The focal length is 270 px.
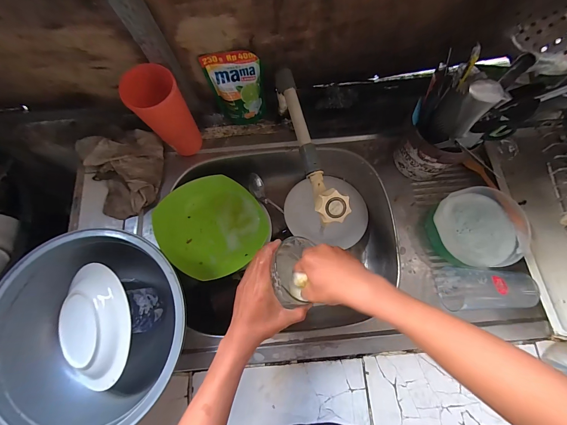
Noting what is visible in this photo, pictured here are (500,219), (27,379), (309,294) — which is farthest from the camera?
(500,219)

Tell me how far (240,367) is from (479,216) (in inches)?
19.40

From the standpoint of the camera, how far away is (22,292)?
1.483 feet

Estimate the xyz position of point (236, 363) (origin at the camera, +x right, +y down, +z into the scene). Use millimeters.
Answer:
(-61, 198, 356)

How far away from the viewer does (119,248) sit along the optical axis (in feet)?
1.846

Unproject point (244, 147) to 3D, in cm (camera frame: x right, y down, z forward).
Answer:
(-8.9, -14.8, 61.9)

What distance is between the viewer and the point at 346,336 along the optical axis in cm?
48.5

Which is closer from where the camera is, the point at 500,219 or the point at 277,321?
the point at 277,321

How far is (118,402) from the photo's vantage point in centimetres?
45.2

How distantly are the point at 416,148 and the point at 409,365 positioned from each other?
38.1 cm

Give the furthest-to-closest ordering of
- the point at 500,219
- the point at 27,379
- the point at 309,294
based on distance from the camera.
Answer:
the point at 500,219, the point at 27,379, the point at 309,294

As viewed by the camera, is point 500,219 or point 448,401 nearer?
point 448,401

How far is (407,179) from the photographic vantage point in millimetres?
584

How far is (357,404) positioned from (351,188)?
1.447ft

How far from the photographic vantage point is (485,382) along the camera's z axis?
0.845ft

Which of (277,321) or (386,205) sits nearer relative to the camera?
(277,321)

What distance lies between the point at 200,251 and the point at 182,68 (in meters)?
0.357

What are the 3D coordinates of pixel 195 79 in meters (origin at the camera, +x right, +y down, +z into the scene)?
(-0.174, -0.262, 0.536)

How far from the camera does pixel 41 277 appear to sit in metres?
0.468

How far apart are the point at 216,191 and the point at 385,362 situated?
0.469 metres

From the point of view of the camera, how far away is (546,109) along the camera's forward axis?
0.589 metres

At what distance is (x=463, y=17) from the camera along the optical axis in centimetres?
47.3

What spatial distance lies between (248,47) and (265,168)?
268 mm
